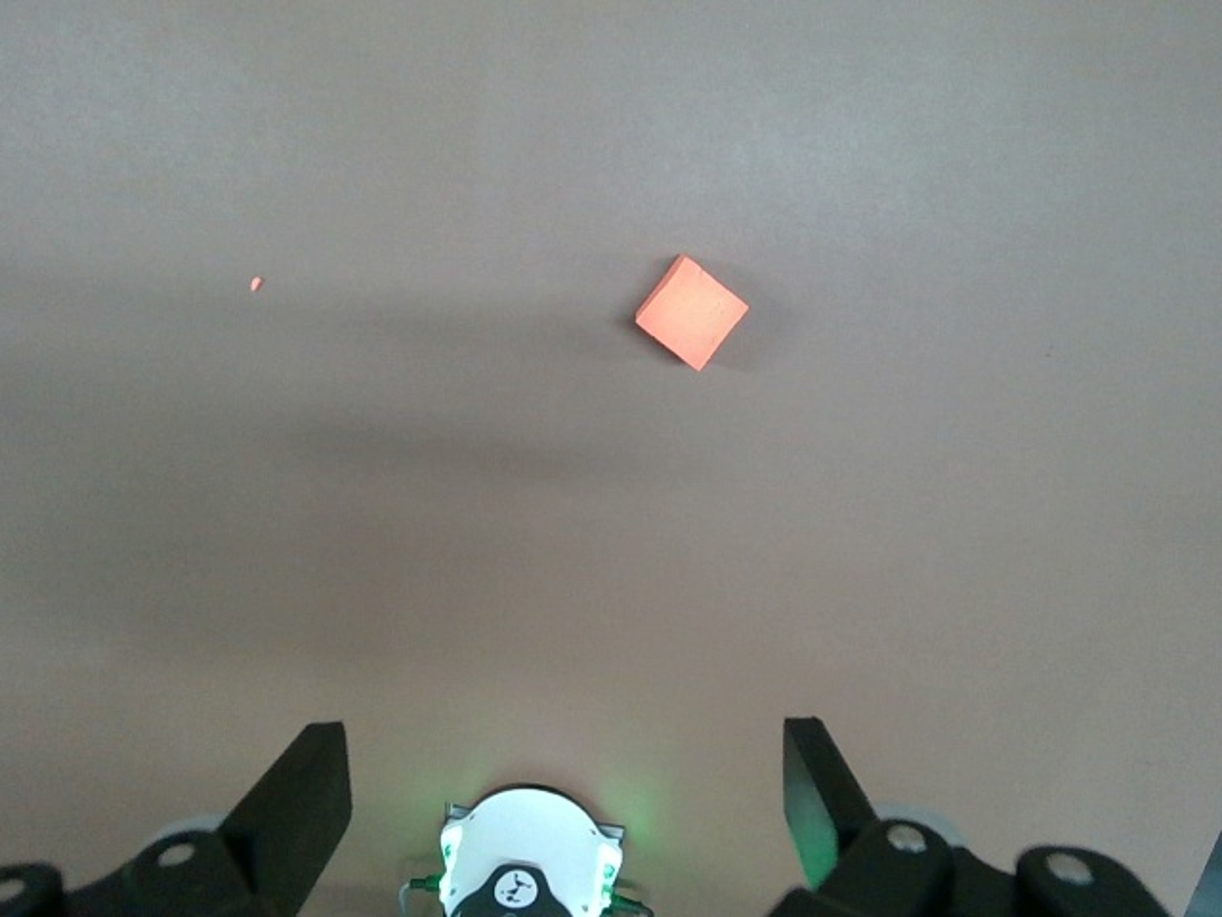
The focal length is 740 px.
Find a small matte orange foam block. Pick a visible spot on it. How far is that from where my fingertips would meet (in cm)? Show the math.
Where the fingertips would meet: at (567, 730), depth ≈ 16.4 cm
Small matte orange foam block: at (690, 310), depth ≈ 57.0 cm
Forward = object depth - fingertip depth = 57.0 - 16.4 = 40.6 cm
Right of the fingertips ≈ 6.8 cm
Down from the fingertips ≈ -17.6 cm
Total distance = √(forward² + right² + down²) = √(40.6² + 6.8² + (-17.6)²) = 44.8 cm
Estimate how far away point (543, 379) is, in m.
0.63
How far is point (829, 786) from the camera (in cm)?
12.0
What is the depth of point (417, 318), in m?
0.62
